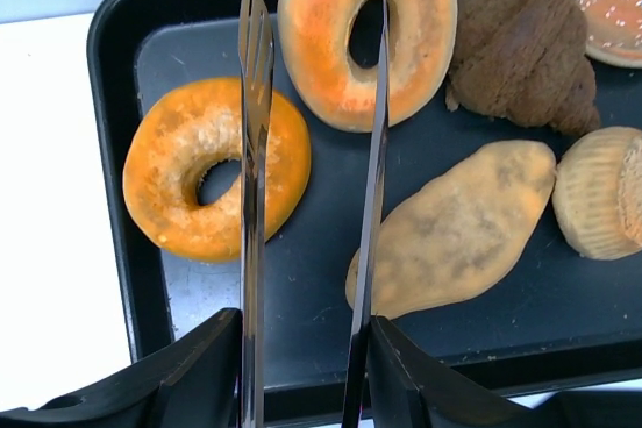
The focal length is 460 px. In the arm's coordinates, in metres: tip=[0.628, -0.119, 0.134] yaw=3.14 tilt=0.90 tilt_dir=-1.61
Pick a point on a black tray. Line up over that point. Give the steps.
Black tray: pixel (569, 321)
Spot straight below the gripper: (302, 304)
Offset right in the image ≈ 0.153 m
Offset up in the image ≈ -0.010 m
Image right, in the arm's axes = (cos(yaw), sin(yaw)) = (cos(3.14), sin(3.14)) = (-1.000, 0.002)
Image up, in the arm's axes = (-sin(yaw), cos(yaw)) = (-0.002, -1.000)
Move = offset right * image right + offset up * image up = 0.153 * (-1.000, 0.002) + (-0.010) * (-0.002, -1.000) = (-0.153, 0.010) m
Goal = tip + move = (0.628, -0.119) + (-0.153, 0.010) = (0.475, -0.109) m
Distance to move = sqrt((-0.153)^2 + 0.010^2) = 0.153 m
Lined up before moving (within 0.02 m)? 0.153 >= 0.02, so no
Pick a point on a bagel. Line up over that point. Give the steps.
Bagel: pixel (188, 132)
Spot straight below the gripper: (302, 304)
Offset right in the image ≈ -0.053 m
Offset up in the image ≈ 0.082 m
Image right, in the arm's axes = (cos(yaw), sin(yaw)) = (cos(3.14), sin(3.14)) = (-1.000, 0.002)
Image up, in the arm's axes = (-sin(yaw), cos(yaw)) = (-0.002, -1.000)
Move = offset right * image right + offset up * image up = -0.053 * (-1.000, 0.002) + 0.082 * (-0.002, -1.000) = (0.053, -0.082) m
Goal = tip + move = (0.628, -0.119) + (0.053, -0.082) = (0.681, -0.201) m
Distance to move = sqrt(0.053^2 + (-0.082)^2) = 0.098 m
Lined up before moving (within 0.02 m)? 0.098 >= 0.02, so no
